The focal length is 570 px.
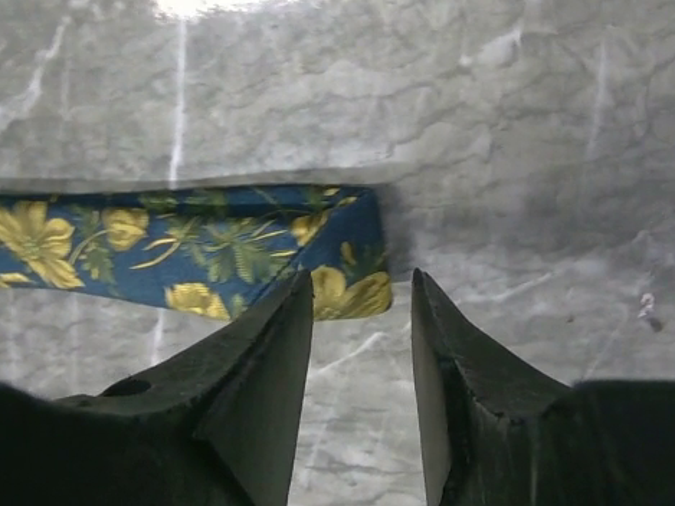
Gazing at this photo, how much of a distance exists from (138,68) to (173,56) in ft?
0.047

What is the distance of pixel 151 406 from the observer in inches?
2.61

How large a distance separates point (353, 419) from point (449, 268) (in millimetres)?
76

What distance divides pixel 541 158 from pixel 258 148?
0.086 meters

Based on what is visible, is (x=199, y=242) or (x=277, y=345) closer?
(x=277, y=345)

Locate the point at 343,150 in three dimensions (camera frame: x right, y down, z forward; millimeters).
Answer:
(2, -31, 169)

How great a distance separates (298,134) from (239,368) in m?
0.100

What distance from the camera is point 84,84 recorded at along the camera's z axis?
0.637 ft

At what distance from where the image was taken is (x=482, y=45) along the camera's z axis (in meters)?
0.142

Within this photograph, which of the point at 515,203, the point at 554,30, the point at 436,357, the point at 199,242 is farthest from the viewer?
the point at 199,242

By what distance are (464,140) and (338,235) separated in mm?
45

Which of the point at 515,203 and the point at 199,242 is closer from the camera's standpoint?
the point at 515,203

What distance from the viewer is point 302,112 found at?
169 mm

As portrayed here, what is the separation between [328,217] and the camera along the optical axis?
0.164 meters

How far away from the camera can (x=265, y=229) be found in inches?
6.76

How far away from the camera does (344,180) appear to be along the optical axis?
0.174 metres

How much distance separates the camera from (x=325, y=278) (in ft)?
0.549

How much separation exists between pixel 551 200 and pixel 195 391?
0.375 ft

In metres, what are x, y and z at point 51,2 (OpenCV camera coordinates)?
(-0.093, -0.082, 0.185)

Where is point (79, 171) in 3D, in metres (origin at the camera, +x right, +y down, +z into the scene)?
(-0.094, -0.030, 0.212)

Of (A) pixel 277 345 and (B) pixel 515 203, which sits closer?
(A) pixel 277 345

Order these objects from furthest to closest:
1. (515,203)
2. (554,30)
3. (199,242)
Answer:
(199,242) → (515,203) → (554,30)

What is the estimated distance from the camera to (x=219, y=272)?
0.182 m
